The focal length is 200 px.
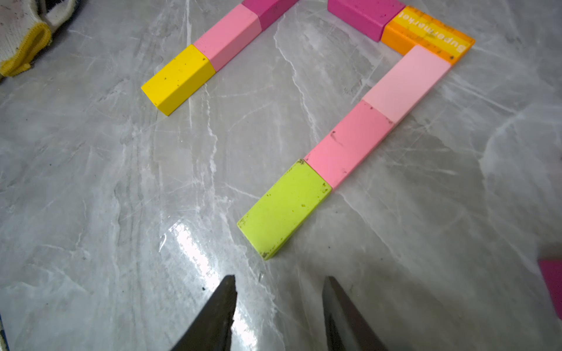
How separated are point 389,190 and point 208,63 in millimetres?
179

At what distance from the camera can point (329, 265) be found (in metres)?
0.13

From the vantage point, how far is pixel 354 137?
0.444 ft

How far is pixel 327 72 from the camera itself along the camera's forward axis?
171 millimetres

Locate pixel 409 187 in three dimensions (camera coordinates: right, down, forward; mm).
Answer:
(89, 8, 135)

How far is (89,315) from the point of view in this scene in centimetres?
14.2

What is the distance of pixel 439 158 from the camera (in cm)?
13.7

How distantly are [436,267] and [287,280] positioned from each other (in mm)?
92

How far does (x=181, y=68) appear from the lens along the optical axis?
177 mm

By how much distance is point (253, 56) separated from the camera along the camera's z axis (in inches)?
7.40

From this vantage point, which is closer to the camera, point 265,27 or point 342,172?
point 342,172

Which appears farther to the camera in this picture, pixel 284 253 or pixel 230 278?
pixel 284 253

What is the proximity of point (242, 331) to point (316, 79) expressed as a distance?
18.5 centimetres

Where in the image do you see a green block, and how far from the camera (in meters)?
(284, 209), 0.129 meters

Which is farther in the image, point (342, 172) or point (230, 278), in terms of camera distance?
point (342, 172)

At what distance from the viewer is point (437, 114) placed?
146mm

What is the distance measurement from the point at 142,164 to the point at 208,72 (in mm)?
97

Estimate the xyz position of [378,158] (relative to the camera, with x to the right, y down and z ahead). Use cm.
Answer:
(7.2, -1.1, 14.4)
